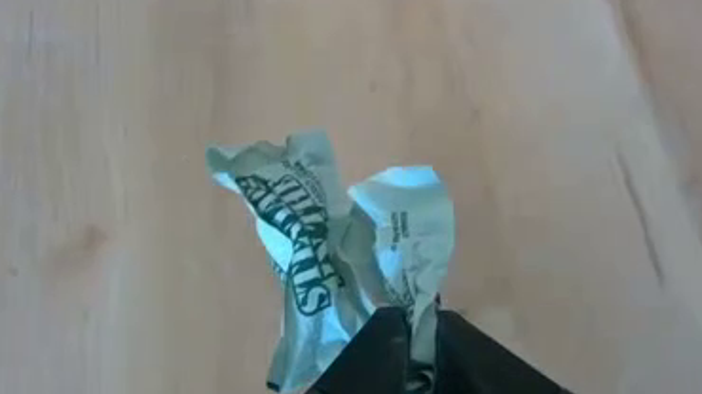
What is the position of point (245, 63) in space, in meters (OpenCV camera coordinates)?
(-0.029, -0.036, 0.170)

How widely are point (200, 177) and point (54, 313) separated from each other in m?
0.047

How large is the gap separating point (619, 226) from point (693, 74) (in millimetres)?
49

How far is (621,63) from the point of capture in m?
0.161

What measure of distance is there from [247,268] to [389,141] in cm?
4.7

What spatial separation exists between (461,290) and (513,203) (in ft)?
0.083

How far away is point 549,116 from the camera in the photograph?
15.6cm

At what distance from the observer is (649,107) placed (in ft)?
0.508

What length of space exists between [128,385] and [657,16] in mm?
164

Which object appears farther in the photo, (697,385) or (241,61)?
(241,61)

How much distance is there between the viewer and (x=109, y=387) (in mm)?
135

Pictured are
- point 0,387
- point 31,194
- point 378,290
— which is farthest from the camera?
point 31,194

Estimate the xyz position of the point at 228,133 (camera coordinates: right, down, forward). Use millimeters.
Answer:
(-31, -16, 161)

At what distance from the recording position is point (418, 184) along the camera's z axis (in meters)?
0.115

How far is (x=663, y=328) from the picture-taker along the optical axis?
131 millimetres

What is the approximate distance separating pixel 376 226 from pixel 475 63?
71 mm

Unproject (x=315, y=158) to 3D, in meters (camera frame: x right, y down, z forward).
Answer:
(-0.007, -0.008, 0.129)

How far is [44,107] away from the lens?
169 millimetres

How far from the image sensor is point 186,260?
0.146m

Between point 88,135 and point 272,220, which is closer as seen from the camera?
point 272,220

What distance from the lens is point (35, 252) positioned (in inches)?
5.92

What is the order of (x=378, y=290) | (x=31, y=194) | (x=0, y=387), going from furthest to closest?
(x=31, y=194) > (x=0, y=387) > (x=378, y=290)

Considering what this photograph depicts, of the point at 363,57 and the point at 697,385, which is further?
the point at 363,57
